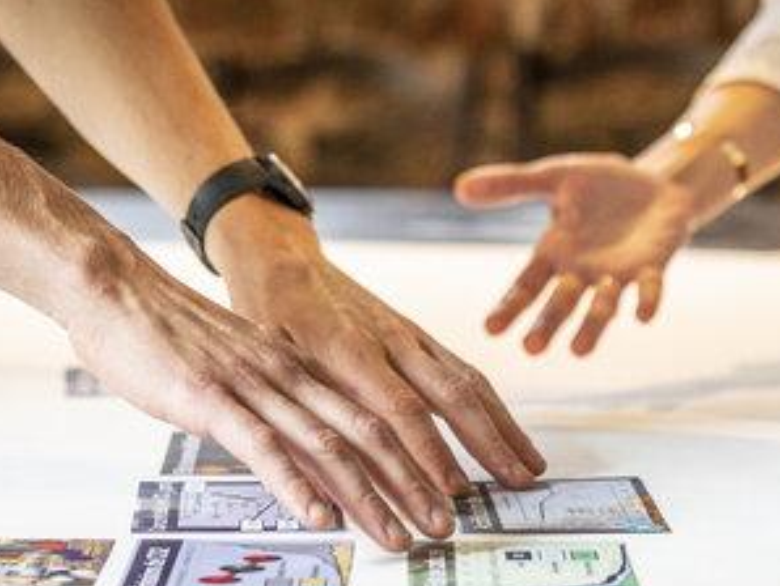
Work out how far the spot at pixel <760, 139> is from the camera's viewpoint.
5.7 ft
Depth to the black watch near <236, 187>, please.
4.9 ft
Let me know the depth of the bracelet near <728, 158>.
5.6 ft
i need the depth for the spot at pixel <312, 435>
4.1 ft
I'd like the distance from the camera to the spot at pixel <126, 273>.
4.2 ft
